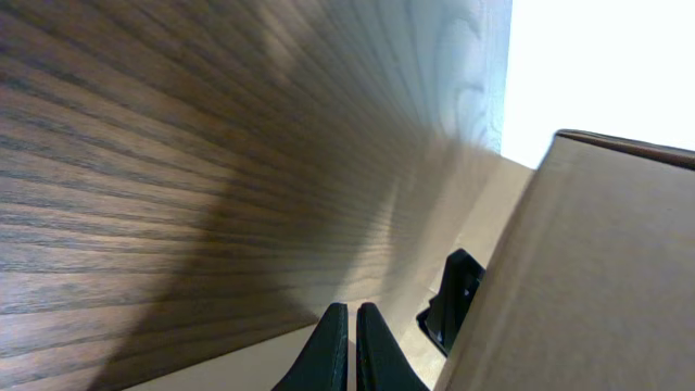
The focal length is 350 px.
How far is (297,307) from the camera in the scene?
0.779 feet

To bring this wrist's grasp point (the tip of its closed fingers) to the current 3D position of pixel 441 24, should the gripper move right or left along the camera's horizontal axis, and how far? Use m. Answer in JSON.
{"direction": "right", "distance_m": 0.057}

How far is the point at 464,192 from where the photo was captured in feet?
2.20

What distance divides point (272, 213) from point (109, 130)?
0.08 meters

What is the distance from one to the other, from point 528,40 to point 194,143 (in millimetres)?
416

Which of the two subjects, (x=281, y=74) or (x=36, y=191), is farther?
(x=281, y=74)

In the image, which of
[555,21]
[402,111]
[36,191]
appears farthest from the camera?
[555,21]

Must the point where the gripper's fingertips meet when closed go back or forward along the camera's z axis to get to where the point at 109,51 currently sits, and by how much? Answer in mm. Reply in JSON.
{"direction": "back", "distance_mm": 20}

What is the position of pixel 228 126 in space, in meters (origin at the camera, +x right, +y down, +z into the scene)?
(-0.039, -0.022, 0.113)

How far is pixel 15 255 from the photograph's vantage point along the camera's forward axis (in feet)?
0.26

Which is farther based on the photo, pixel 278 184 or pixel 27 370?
pixel 278 184

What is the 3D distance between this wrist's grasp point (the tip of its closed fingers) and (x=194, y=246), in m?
0.07

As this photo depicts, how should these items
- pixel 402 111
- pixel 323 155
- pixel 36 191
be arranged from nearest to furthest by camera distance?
pixel 36 191
pixel 323 155
pixel 402 111

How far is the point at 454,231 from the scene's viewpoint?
84.0cm

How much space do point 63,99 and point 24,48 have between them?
0.43 inches

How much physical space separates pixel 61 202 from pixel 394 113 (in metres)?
0.18

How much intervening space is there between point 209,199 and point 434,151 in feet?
0.88

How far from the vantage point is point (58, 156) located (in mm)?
76

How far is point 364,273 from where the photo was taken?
0.34m

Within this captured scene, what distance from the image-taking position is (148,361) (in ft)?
0.44

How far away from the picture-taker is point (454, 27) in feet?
0.78

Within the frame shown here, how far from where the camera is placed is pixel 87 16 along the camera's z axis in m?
0.07

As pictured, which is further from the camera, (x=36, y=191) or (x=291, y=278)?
(x=291, y=278)

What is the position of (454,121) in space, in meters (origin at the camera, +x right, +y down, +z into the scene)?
(0.106, -0.077, 0.360)

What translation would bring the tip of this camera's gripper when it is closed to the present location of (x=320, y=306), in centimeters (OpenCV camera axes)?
(-2.3, 5.4, 18.4)

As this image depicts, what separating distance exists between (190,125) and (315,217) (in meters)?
0.10

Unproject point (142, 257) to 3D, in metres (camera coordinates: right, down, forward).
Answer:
(-0.064, 0.019, 0.109)
